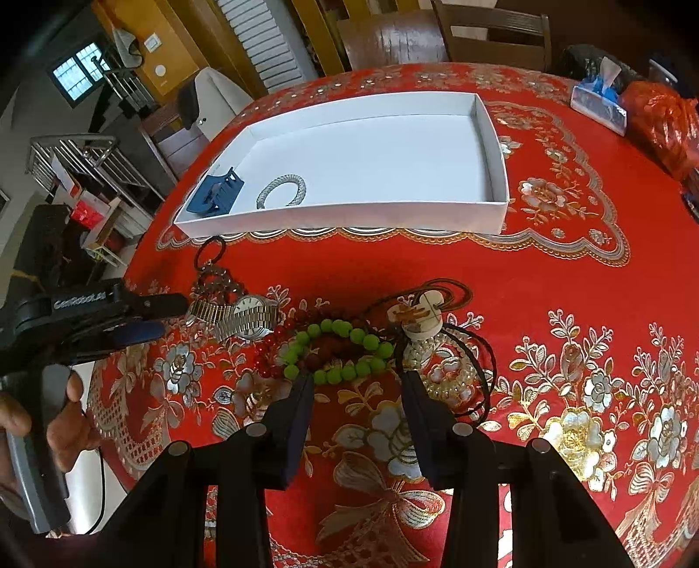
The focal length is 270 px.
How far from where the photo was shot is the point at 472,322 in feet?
0.51

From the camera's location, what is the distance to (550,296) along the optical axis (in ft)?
0.48

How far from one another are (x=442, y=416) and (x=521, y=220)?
6.62 inches

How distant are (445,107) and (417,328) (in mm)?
287

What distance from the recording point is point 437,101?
242mm

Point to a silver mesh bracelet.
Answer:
[283,188]

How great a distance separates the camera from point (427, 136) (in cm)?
24.2

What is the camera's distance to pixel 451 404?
0.458ft

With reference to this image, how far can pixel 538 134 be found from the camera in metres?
0.21

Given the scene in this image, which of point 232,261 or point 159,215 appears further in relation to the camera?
point 159,215

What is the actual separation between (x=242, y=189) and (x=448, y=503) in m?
0.36

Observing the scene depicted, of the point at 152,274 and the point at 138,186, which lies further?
the point at 138,186

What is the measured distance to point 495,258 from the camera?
0.17 meters

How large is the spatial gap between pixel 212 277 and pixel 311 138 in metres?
0.22

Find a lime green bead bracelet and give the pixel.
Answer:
[337,350]

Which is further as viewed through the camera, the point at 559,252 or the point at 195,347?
the point at 195,347

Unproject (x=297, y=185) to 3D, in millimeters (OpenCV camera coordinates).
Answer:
(-56, -127, 250)

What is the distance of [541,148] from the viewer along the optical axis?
0.20 metres

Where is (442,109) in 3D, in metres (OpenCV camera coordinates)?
(0.110, -0.248, 0.250)

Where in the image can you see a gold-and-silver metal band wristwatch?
(245, 317)
